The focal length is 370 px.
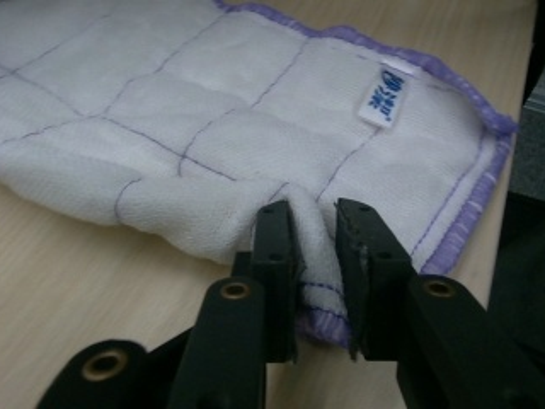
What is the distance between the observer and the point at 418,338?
62 millimetres

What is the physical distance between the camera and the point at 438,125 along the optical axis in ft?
0.415

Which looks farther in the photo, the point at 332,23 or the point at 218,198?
the point at 332,23

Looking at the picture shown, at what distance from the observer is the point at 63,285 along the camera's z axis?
4.56 inches

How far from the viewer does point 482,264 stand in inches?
3.99

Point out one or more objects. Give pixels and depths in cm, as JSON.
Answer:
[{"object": "cloth", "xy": [181, 111], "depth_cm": 13.1}]

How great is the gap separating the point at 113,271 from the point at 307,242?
0.064 meters

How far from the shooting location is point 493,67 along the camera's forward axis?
0.168 m

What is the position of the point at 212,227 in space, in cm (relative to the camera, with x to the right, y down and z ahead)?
(-1.6, 0.6, 9.8)

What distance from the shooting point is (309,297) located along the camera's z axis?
0.091 metres

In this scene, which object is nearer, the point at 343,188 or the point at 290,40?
the point at 343,188

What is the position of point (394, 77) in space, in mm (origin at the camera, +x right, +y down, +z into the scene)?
(48, -50, 142)

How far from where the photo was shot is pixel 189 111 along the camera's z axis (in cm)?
13.1

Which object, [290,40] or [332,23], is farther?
[332,23]

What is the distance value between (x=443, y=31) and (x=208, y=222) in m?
0.161

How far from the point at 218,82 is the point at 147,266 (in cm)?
7.4

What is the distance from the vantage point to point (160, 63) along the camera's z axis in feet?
0.485

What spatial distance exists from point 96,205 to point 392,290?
7.7 cm
